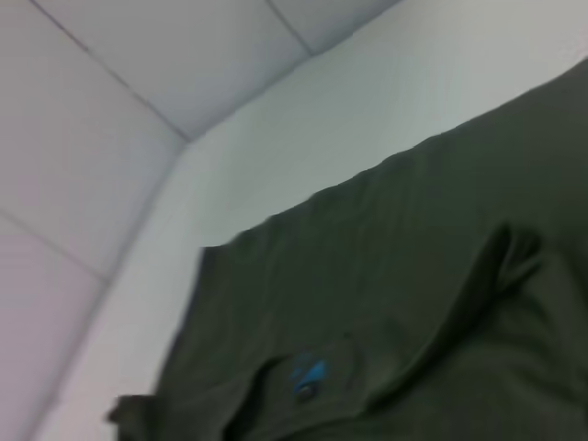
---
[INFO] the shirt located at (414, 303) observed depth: 41.7 cm.
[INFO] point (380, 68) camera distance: 72.9 cm.
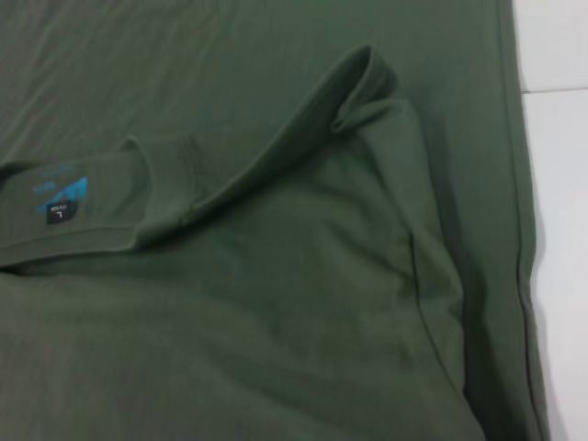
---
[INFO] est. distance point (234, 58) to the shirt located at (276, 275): 17.4 cm.
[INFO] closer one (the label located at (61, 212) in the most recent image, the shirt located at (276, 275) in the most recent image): The shirt.
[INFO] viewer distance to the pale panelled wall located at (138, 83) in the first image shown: 108.6 cm.
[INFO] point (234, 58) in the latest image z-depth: 37.3 cm.
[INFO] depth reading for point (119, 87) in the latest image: 39.2 cm.
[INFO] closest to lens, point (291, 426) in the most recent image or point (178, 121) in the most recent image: Point (291, 426) in the most recent image.
